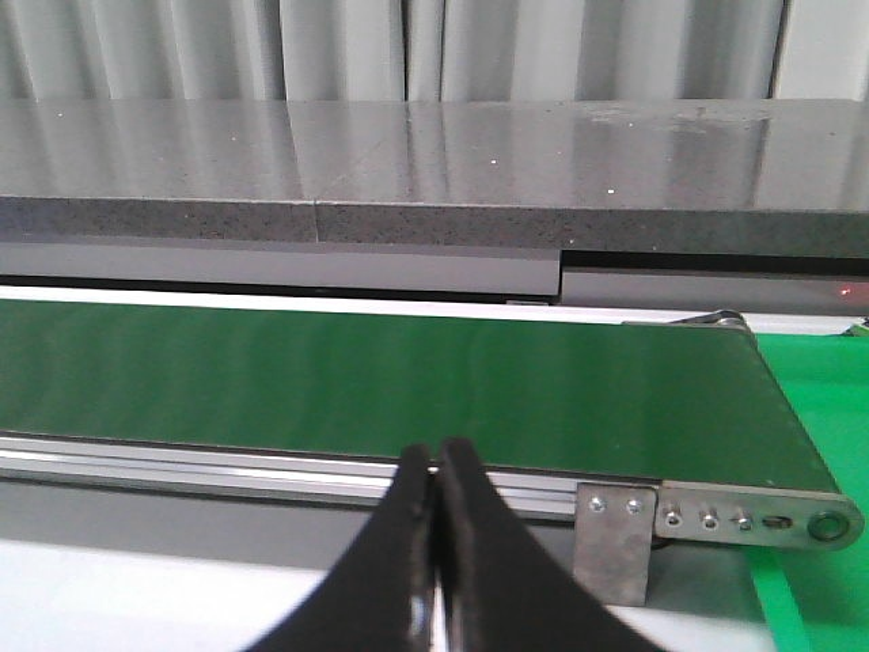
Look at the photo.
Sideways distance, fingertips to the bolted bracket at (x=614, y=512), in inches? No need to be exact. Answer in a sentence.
The sideways correction needed to align the end effector with the bolted bracket at (x=614, y=512) is 3 in to the right.

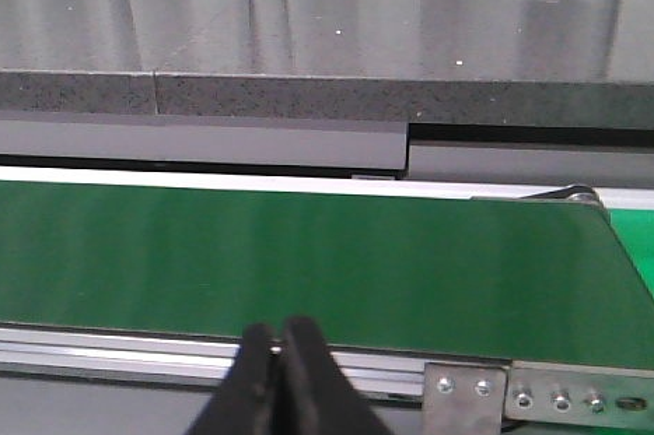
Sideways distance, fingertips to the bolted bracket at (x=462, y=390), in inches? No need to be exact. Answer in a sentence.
The sideways correction needed to align the end effector with the bolted bracket at (x=462, y=390) is 3 in to the right.

